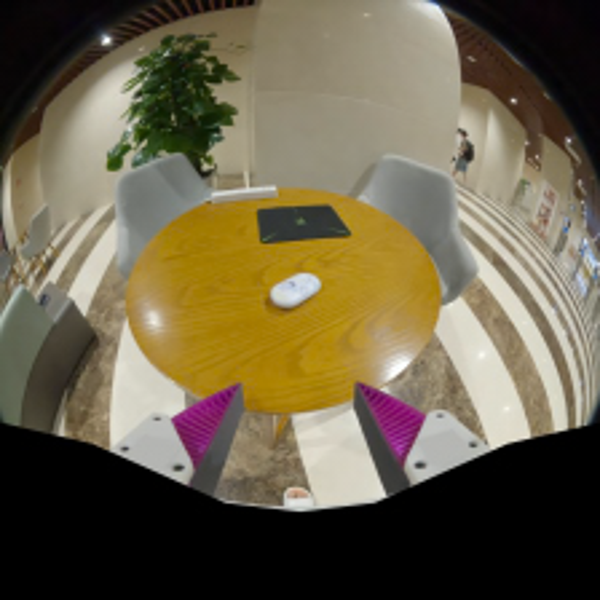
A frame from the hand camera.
Query: Assess if the striped floor located at (x=496, y=336) is at a larger distance from the camera than the point at (x=424, y=199).
a: Yes b: No
Result: a
Query: In this image, which is closer: the round wooden table located at (x=269, y=336) or the point at (x=413, y=413)?
a: the round wooden table located at (x=269, y=336) b: the point at (x=413, y=413)
Result: b
Query: Tell me the distance from the viewpoint to the white mouse located at (x=295, y=290).
a: 43 centimetres b: 23 centimetres c: 81 centimetres
Result: a
Query: Which of these two is further from the camera: the point at (x=397, y=435), the point at (x=234, y=137)?
a: the point at (x=397, y=435) b: the point at (x=234, y=137)
Result: b
Query: So how far away from us is the point at (x=285, y=180) in this picture?
a: 122 centimetres b: 242 centimetres
Result: a
Query: Find the distance between the point at (x=287, y=266) and the camera.
a: 77 centimetres b: 52 centimetres
Result: b
Query: How far is the point at (x=164, y=266) from where the picture was taken?
a: 98 centimetres b: 51 centimetres c: 26 centimetres
Result: b
